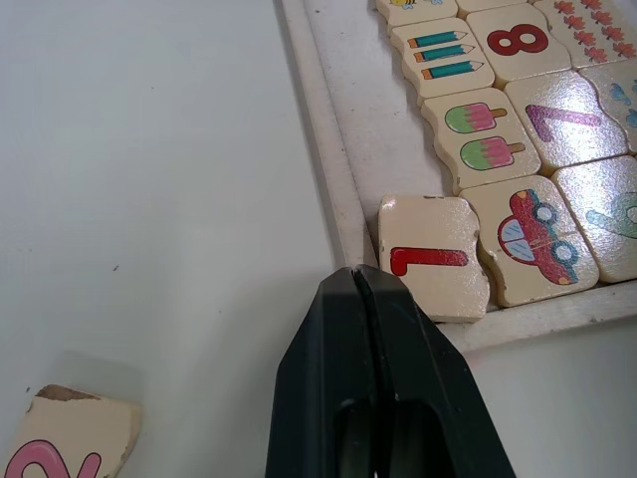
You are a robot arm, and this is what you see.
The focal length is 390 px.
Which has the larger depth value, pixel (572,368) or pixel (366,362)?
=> Pixel (572,368).
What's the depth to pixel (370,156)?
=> Around 126 mm.
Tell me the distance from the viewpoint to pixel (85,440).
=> Around 94 mm.
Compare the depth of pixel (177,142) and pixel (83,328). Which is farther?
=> Pixel (177,142).
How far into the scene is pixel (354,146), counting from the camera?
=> Around 128 mm.
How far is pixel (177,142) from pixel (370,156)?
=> Around 66 mm.
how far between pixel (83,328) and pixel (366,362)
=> Around 86 mm.
